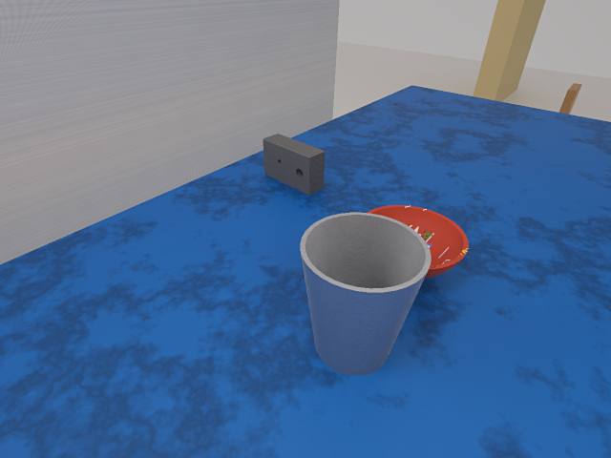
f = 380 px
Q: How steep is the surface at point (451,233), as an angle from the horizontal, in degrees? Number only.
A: 66
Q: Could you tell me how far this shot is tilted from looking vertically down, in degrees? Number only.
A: 55
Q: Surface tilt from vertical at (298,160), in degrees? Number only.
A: 0
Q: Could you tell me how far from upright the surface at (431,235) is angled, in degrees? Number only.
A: 37
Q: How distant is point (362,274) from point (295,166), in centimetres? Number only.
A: 20.9
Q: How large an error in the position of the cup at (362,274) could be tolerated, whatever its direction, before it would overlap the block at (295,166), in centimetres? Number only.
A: 18.2
